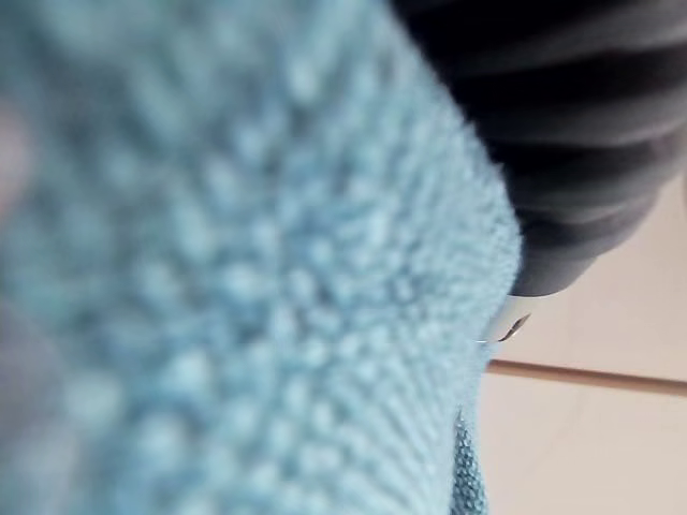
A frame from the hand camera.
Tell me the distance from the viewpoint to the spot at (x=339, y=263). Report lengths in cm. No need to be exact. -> I'd say 4 cm.
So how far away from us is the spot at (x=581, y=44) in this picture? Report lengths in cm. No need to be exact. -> 4 cm, roughly.
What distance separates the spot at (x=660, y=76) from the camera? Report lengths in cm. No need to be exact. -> The depth is 5 cm.
